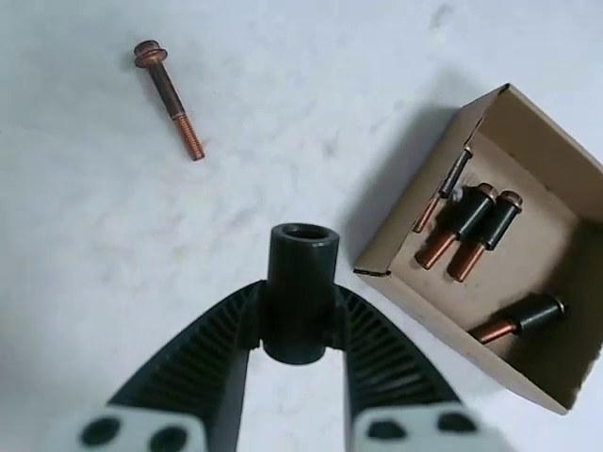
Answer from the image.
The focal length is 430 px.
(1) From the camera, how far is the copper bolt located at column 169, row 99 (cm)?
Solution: 25.1cm.
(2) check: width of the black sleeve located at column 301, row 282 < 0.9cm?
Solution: Nope.
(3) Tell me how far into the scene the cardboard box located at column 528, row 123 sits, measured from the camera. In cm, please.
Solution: 28.2cm.
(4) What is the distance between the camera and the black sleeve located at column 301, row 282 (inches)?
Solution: 4.5in.
